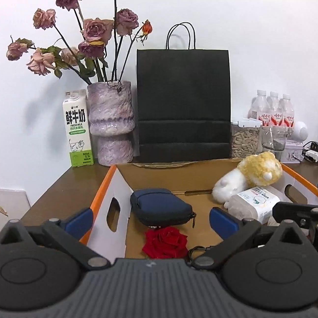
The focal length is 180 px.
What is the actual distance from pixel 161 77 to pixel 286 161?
1.548 ft

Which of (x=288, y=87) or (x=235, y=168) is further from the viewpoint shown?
(x=288, y=87)

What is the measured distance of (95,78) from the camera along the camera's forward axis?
45.9 centimetres

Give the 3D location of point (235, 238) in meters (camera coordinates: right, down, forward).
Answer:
(0.036, 0.037, 0.075)

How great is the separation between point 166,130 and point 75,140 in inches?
10.76

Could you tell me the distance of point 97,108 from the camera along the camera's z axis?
45.8 cm

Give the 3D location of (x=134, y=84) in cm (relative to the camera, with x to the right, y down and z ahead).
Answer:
(-7.6, -23.9, 54.5)

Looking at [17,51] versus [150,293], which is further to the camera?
[17,51]

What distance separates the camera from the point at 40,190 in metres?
0.685

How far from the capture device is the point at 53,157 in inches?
24.96

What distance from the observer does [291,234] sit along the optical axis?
0.073 metres

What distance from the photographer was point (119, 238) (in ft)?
0.720

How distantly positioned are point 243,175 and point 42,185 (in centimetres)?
76.4

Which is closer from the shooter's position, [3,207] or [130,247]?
[130,247]

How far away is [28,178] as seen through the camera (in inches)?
26.20

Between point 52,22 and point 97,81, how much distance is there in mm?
228

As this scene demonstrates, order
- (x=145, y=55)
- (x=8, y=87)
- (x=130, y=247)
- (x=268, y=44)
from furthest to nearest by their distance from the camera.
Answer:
(x=8, y=87), (x=268, y=44), (x=145, y=55), (x=130, y=247)

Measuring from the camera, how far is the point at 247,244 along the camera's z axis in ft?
0.242

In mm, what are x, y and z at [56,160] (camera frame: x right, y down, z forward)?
(-403, 4, 639)

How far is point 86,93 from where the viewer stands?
49.8 centimetres

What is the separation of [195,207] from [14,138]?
2.530ft

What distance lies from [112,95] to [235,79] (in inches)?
16.23

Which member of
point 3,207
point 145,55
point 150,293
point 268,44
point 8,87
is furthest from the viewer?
point 3,207
